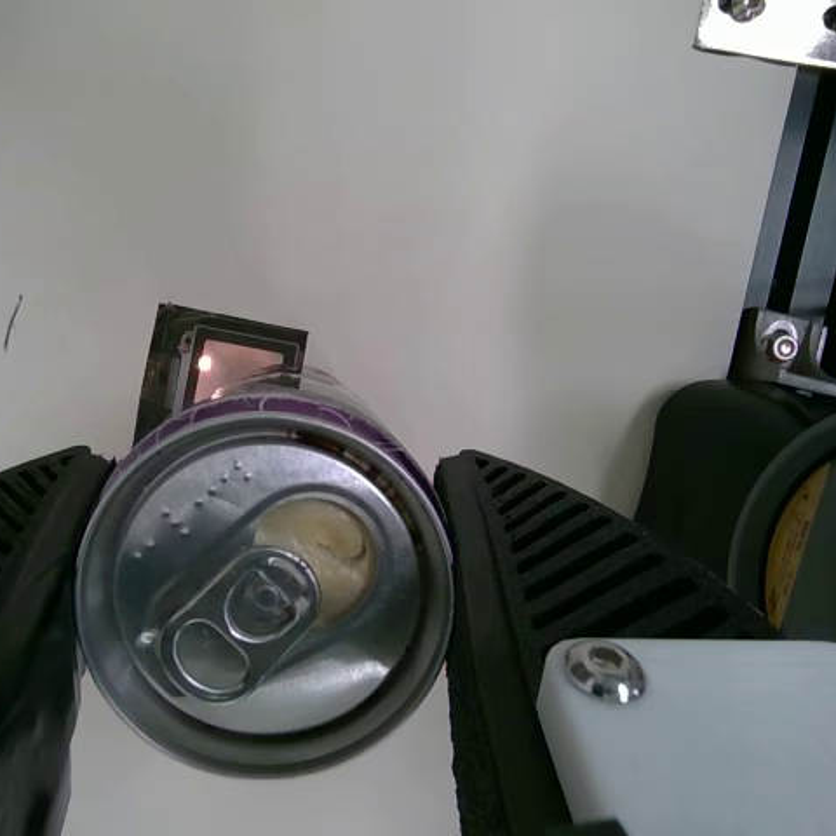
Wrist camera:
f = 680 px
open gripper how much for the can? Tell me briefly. To fit around the can, the fingers should spread 0.058 m.
